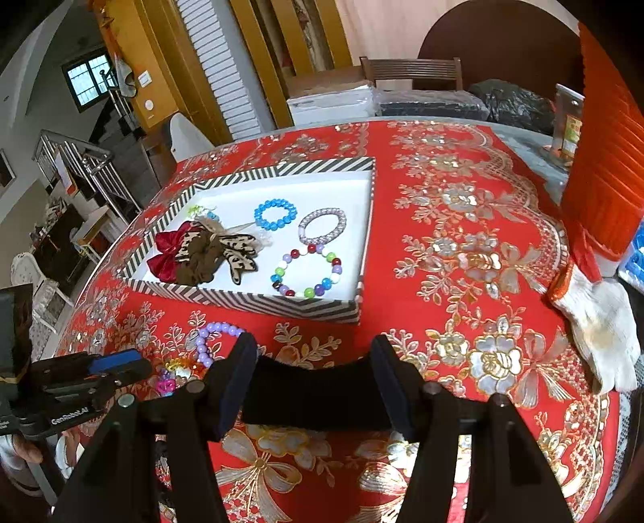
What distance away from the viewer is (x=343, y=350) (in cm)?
18.6

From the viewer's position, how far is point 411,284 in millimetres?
207

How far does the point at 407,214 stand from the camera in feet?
0.87

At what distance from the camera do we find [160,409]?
0.215 ft

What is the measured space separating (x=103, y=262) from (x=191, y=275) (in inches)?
15.49

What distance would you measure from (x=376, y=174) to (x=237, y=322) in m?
0.28

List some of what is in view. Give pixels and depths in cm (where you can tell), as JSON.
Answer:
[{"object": "chevron-striped tray", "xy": [250, 302], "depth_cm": 20.8}, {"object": "soft black velvet scrunchie", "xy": [317, 396], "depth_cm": 14.8}, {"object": "knitted white glove", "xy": [599, 322]}]

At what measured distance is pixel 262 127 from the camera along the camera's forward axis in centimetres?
110.5

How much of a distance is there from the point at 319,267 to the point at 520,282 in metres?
0.20

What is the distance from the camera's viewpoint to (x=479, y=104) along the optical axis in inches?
17.07

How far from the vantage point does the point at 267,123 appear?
1.14 m

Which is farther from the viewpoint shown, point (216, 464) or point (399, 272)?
point (399, 272)

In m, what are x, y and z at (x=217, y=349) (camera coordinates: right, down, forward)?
(-0.087, 0.070, 0.213)

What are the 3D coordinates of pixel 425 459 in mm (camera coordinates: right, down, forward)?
(29, 47, 45)

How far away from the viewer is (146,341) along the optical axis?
9.48 inches

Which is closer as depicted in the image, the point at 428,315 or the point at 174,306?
the point at 428,315

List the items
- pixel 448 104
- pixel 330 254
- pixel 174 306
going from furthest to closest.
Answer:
pixel 448 104, pixel 174 306, pixel 330 254

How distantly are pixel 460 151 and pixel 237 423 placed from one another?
49.8 cm
